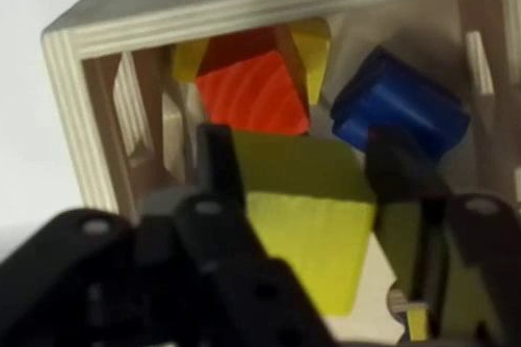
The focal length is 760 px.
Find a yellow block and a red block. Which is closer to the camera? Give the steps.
Yellow block: at (302, 177), depth ≈ 16.0 cm
Red block: at (251, 73), depth ≈ 24.5 cm
Compare the depths: 16.0 < 24.5
Closer to the camera: yellow block
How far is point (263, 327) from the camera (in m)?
0.09
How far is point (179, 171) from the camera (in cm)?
31.6
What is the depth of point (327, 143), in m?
0.18
